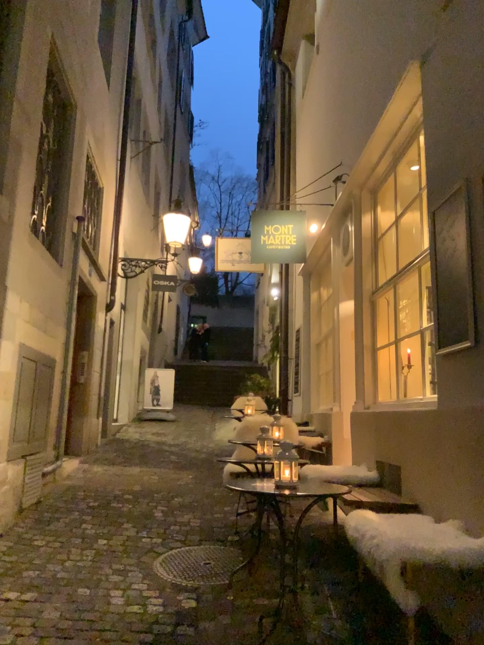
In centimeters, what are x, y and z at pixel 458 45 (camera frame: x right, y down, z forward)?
(104, -128, 257)

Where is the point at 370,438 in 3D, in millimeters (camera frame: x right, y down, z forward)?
(959, 910, 3996)

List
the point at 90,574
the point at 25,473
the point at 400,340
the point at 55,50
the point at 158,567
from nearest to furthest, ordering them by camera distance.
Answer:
the point at 90,574 < the point at 158,567 < the point at 400,340 < the point at 25,473 < the point at 55,50

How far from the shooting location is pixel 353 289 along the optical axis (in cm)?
492

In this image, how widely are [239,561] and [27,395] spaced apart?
2.08 metres

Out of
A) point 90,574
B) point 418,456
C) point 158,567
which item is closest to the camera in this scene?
point 418,456

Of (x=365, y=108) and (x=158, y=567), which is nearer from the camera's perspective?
(x=158, y=567)

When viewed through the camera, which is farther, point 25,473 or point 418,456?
point 25,473

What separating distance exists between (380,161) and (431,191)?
162cm

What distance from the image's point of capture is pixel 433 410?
9.25 ft

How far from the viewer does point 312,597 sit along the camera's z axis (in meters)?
2.87

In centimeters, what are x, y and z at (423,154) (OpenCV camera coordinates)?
(94, -83, 278)

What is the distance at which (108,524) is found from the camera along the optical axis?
4207mm

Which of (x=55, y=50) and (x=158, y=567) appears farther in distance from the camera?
(x=55, y=50)

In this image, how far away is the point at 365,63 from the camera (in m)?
4.16

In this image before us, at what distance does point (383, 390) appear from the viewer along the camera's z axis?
4.18 meters

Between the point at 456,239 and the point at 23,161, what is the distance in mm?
2897

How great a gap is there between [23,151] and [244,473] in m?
2.98

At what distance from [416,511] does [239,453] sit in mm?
1985

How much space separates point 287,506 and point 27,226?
2903 mm

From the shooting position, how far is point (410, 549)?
7.21ft

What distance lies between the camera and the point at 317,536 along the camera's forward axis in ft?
13.2

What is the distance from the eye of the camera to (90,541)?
12.4 feet
